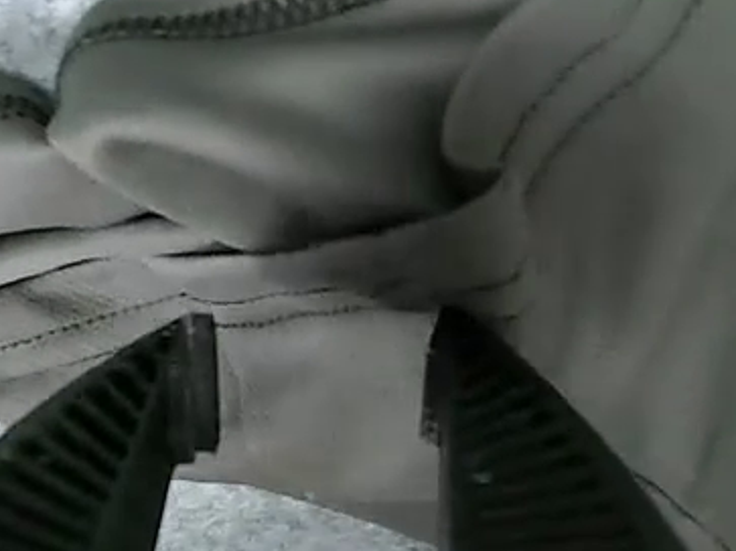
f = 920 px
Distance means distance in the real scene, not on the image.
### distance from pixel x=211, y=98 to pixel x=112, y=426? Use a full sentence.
The estimated distance from pixel x=112, y=426 to pixel x=211, y=98 is 4.9 centimeters.

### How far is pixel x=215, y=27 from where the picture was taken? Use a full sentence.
In camera coordinates, pixel x=215, y=27 has a depth of 13.5 centimeters.

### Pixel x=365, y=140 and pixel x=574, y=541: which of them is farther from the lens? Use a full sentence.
Of the pair pixel x=365, y=140 and pixel x=574, y=541, the one farther out is pixel x=365, y=140.

